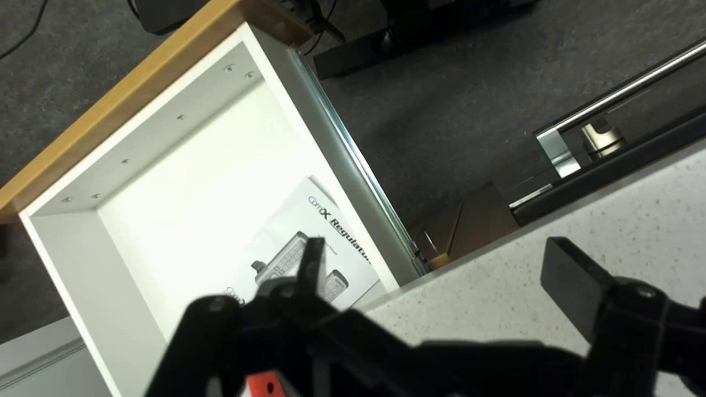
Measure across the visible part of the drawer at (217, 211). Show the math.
Actual size ~ 40.5 cm
Edges: (61, 296), (351, 139)
Apparent size = sqrt((351 - 61)**2 + (296 - 139)**2) = 330 px
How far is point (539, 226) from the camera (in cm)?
27.8
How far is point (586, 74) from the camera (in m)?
1.015
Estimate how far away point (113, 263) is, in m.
0.568
